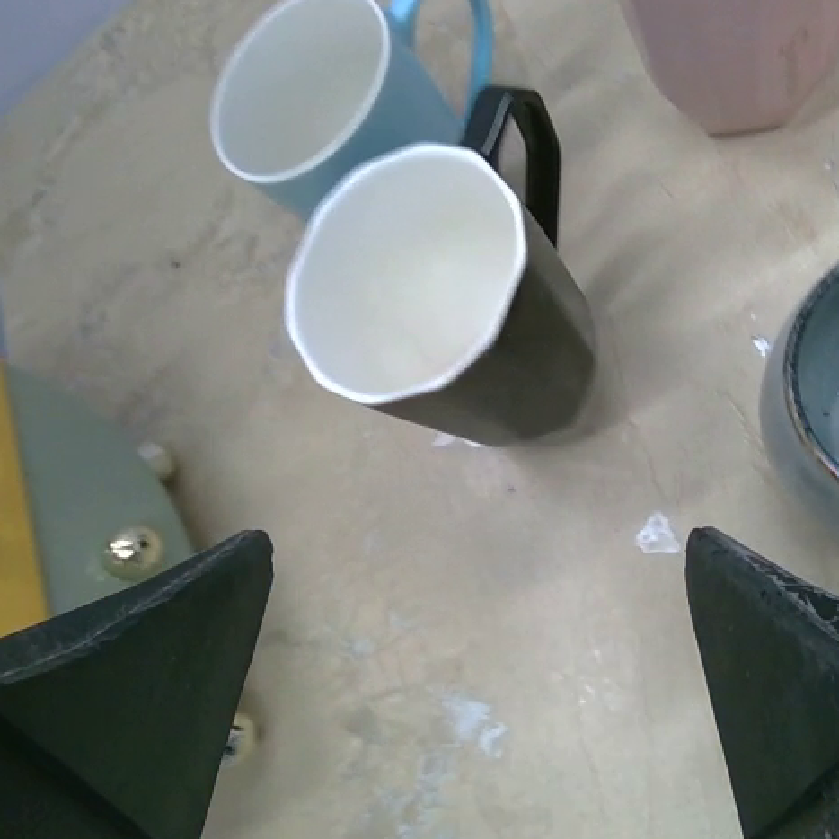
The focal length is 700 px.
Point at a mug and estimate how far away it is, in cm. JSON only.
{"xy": [324, 88], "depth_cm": 29.4}
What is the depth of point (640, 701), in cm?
26.6
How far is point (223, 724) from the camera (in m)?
0.122
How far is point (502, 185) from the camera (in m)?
0.202
